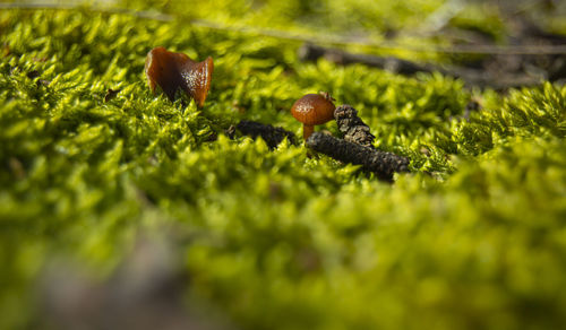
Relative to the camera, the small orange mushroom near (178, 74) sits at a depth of 0.123 m.
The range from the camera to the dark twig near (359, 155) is 0.107 m.
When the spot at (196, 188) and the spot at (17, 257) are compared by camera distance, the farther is the spot at (196, 188).
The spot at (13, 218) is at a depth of 0.073 m.
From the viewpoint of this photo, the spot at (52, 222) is 0.074 m away.
